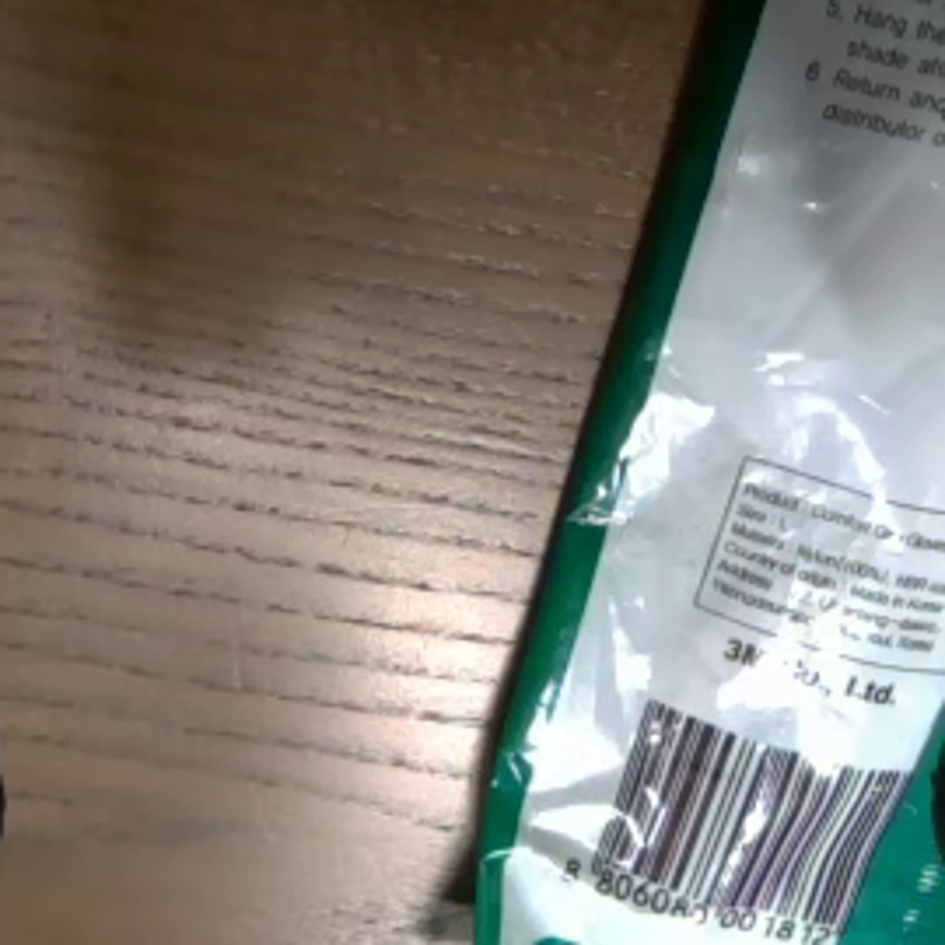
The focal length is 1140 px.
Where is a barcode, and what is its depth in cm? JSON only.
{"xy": [747, 827], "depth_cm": 15.2}
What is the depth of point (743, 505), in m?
0.139
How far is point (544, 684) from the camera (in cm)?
15.2
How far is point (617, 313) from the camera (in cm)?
14.3
